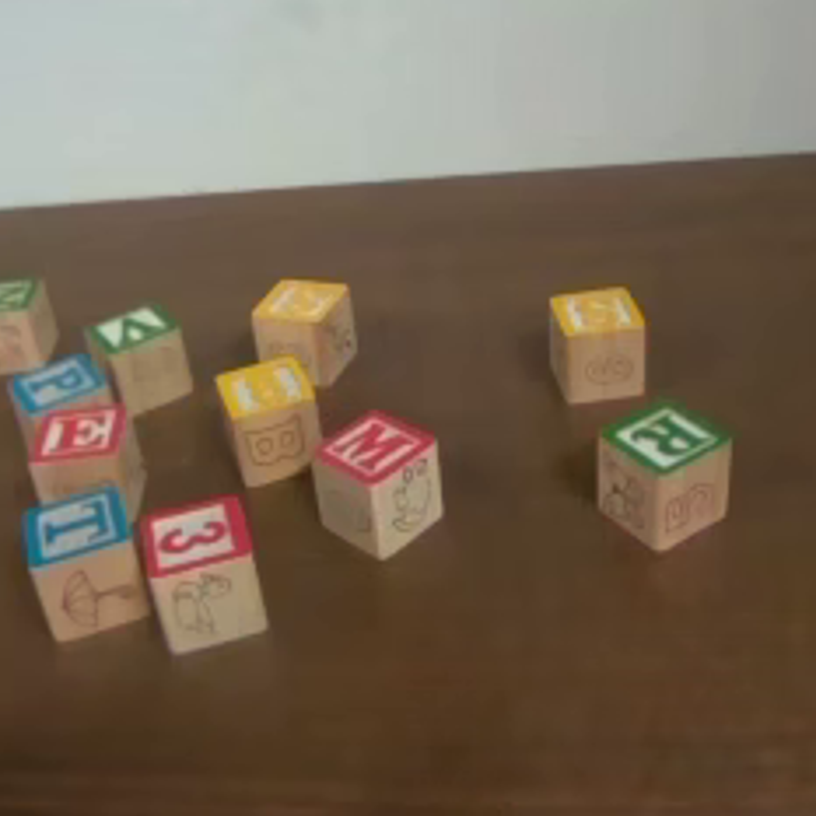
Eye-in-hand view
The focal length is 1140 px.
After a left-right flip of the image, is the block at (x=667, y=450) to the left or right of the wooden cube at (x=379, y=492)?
Left

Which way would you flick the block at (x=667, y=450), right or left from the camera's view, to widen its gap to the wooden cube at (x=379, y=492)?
Right

